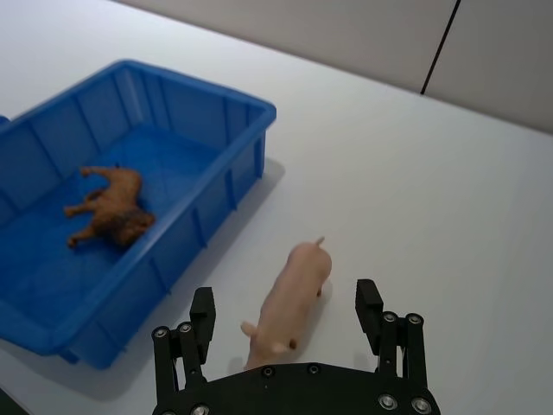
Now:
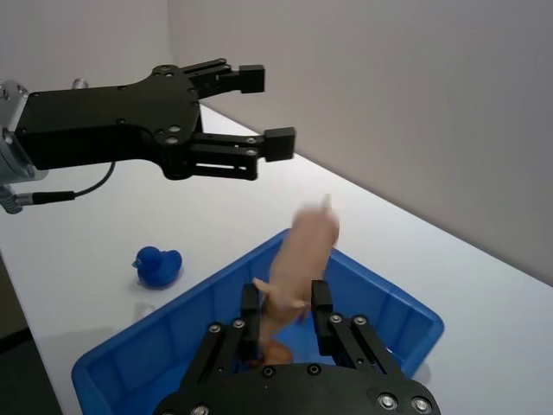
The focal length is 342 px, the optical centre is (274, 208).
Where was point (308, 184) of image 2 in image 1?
[162, 38]
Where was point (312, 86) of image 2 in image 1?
out of view
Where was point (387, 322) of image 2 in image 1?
[233, 129]
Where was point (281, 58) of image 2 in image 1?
out of view
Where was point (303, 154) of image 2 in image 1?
[156, 10]
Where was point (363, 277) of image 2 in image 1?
[198, 87]
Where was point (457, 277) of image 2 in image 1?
[313, 94]
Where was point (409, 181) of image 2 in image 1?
[263, 13]
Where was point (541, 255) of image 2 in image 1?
[384, 59]
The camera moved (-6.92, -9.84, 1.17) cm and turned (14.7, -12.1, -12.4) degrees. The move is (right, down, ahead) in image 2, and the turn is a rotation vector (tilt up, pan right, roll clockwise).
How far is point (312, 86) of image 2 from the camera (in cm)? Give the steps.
In image 1: out of view, so can't triangulate
Estimated depth ~ 60.8 cm
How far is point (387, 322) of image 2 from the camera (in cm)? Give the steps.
In image 1: (233, 129)
Lens distortion: small
Corrected for the turn = (233, 129) rotated by (-14.7, 12.1, 12.4) degrees = (314, 219)
Parallax in y = 219 - 322 = -103 px
Pixels from centre = 219 - 208 = 11 px
Depth = (focal length * move down - pixels from centre * move ahead) / parallax = (342 * (-9.84) - 11 * 1.17) / (-103) = (-3365.28 - 12.87) / (-103) = -3378.15 / (-103) = 32.8 cm
